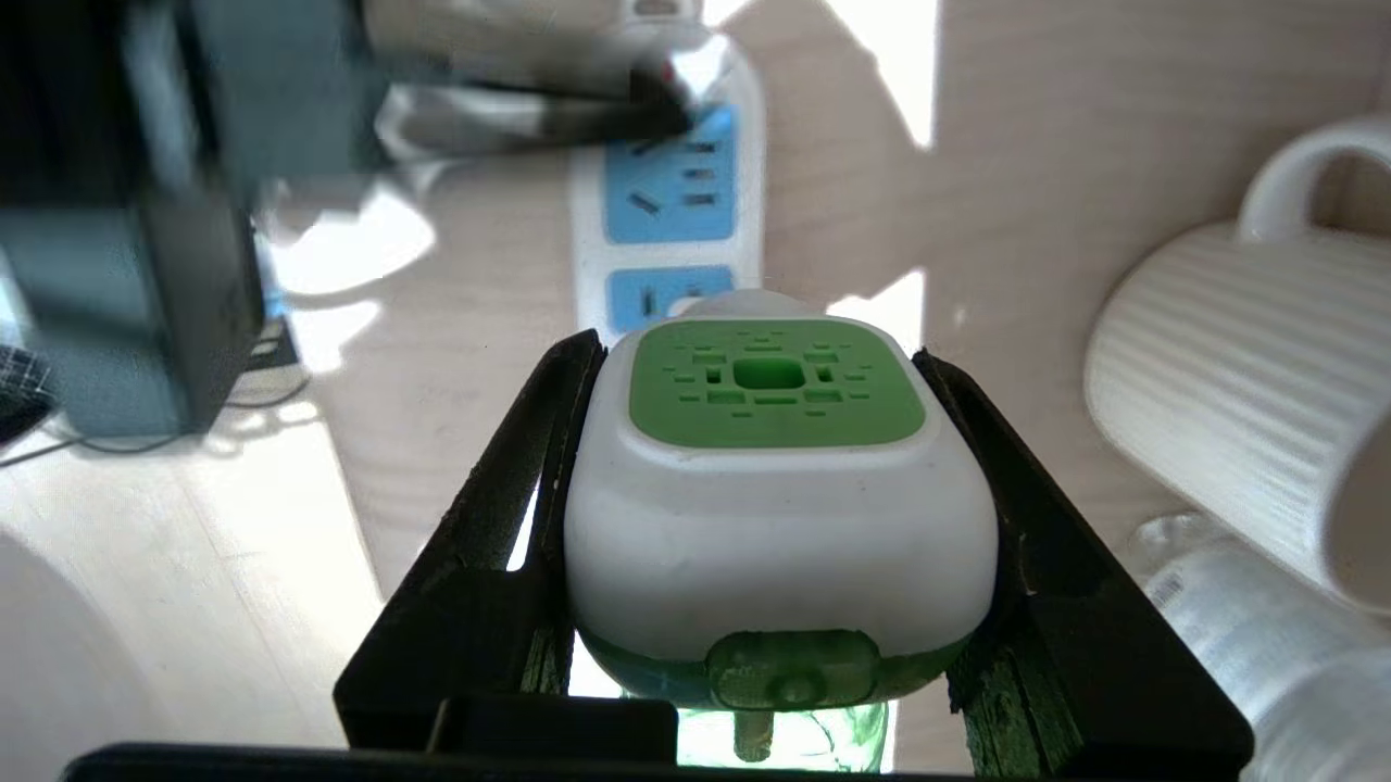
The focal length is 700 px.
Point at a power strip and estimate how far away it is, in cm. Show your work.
Location: (702, 175)
Endpoints: (570, 199), (764, 190)
Size in pixels = sqrt((764 - 570)**2 + (199 - 190)**2) = 194 px
Physical size ~ 6.0 cm
Distance from the camera = focal length * physical size / size in pixels = 700 * 6.0 / 194 = 21.6 cm
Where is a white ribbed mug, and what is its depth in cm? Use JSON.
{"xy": [1239, 354], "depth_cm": 18.9}
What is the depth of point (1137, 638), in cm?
6.8
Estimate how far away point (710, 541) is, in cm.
7.4
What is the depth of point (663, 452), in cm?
8.0
